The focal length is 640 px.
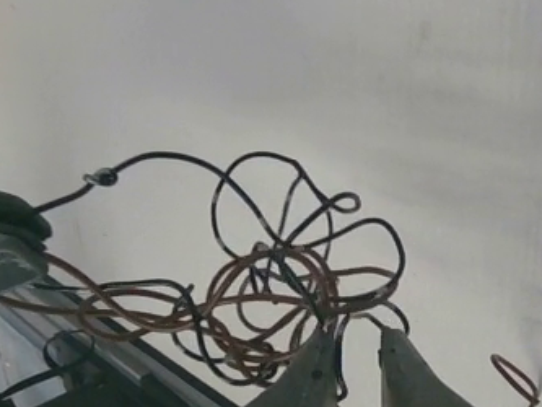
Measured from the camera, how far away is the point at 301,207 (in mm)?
290

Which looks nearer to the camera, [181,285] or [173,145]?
[173,145]

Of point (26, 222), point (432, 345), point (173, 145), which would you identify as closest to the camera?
point (26, 222)

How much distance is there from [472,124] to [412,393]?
0.135m

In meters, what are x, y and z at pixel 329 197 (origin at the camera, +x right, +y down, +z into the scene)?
(0.026, -0.002, 0.274)

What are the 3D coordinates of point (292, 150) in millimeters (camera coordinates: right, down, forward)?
(10, -23, 285)

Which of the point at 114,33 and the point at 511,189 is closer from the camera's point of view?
the point at 511,189

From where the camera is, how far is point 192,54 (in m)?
0.323

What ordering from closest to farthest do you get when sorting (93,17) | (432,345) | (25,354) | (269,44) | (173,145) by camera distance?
1. (432,345)
2. (269,44)
3. (173,145)
4. (93,17)
5. (25,354)

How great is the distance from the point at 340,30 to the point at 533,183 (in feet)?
0.310

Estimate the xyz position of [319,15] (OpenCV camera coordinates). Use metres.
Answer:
(0.020, -0.072, 0.252)

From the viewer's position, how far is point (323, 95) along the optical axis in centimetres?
26.2

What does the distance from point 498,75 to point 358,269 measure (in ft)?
0.348

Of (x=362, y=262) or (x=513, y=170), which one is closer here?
(x=513, y=170)

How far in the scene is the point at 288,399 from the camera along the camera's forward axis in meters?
0.097

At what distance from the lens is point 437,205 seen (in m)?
0.230

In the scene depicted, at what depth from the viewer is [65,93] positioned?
1.455 ft

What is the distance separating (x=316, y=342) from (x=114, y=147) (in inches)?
12.08

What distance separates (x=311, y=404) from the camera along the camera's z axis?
9.6 centimetres

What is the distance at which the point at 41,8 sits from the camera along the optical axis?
43.6cm

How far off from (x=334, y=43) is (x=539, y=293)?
122mm

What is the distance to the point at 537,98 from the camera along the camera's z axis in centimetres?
19.0

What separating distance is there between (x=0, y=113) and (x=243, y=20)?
1.085 ft
